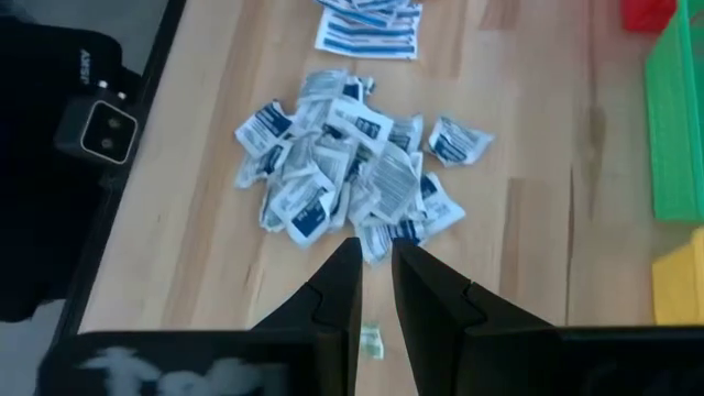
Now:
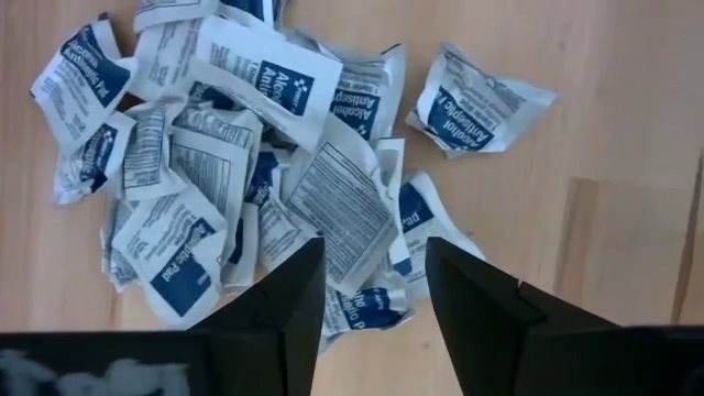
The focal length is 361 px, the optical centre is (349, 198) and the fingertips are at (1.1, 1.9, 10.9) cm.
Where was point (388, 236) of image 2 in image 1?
[415, 192]
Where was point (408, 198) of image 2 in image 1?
[425, 183]
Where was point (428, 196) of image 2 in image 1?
[435, 182]
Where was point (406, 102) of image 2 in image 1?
[423, 139]
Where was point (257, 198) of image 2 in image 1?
[350, 179]
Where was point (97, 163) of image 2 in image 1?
[270, 163]
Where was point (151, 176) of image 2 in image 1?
[301, 165]
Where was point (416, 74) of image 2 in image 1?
[428, 126]
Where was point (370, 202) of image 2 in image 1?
[407, 177]
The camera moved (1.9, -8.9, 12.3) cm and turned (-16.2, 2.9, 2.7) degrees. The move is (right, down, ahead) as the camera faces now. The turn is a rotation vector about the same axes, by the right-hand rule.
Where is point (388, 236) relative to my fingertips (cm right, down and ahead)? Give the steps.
In image 1: (415, 192)
Lens distortion: small
Without the rotation = (415, 192) rotated by (16.2, -2.9, -2.7) degrees = (396, 84)
Parallax in y = 84 − 236 = -152 px
Pixels from centre = 84 − 198 = -114 px
Depth = (focal length × move down − pixels from centre × move ahead) ÷ parallax = (361 × (-8.9) − (-114) × 12.3) ÷ (-152) = (-3212.9 − (-1402.2)) ÷ (-152) = -1810.7 ÷ (-152) = 11.9 cm
Right of the camera = (x − centre x) × depth ÷ focal length = (388 − 349) × 11.9 ÷ 361 = 1.3 cm
Down from the camera = (y − centre y) × depth ÷ focal length = (236 − 198) × 11.9 ÷ 361 = 1.3 cm
Offset = (right, down, depth) − fingertips = (1.3, 1.3, 11.9) − (1.1, 1.9, 10.9) = (0.2, -0.6, 1.0) cm
Between the fingers? maybe
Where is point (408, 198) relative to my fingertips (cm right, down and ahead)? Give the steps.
In image 1: (425, 183)
Lens distortion: small
Without the rotation = (425, 183) rotated by (16.2, -2.9, -2.7) degrees = (406, 74)
Parallax in y = 74 − 198 = -124 px
Pixels from centre = 74 − 198 = -124 px
Depth = (focal length × move down − pixels from centre × move ahead) ÷ parallax = (361 × (-8.9) − (-124) × 12.3) ÷ (-124) = (-3212.9 − (-1525.2)) ÷ (-124) = -1687.7 ÷ (-124) = 13.6 cm
Right of the camera = (x − centre x) × depth ÷ focal length = (408 − 349) × 13.6 ÷ 361 = 2.2 cm
Down from the camera = (y − centre y) × depth ÷ focal length = (198 − 198) × 13.6 ÷ 361 = 0.0 cm
Offset = (right, down, depth) − fingertips = (2.2, 0.0, 13.6) − (1.1, 1.9, 10.9) = (1.1, -1.9, 2.7) cm
Between the fingers? no
